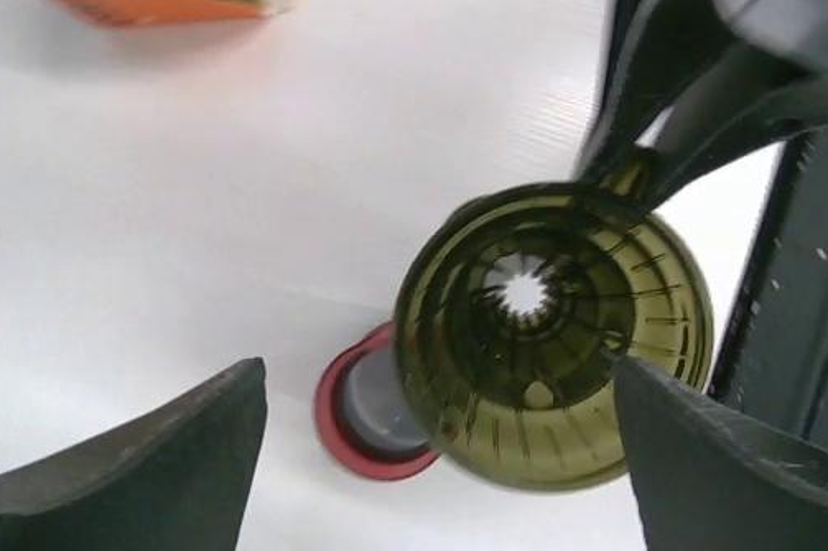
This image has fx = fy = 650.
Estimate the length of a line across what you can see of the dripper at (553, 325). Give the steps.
Real size: about 10.4 cm
Edges: (439, 449), (655, 216)
Apparent size = sqrt((655 - 439)^2 + (449 - 216)^2) = 318 px
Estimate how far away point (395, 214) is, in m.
0.456
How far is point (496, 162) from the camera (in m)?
0.454
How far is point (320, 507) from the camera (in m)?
0.451
